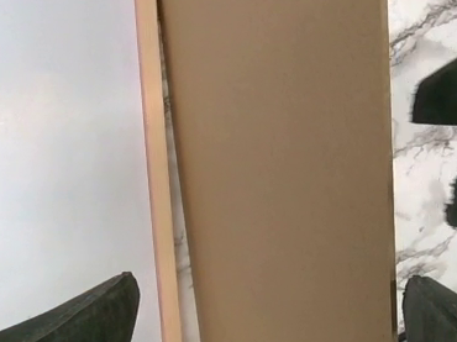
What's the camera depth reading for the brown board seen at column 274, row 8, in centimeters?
Roughly 19.2 cm.

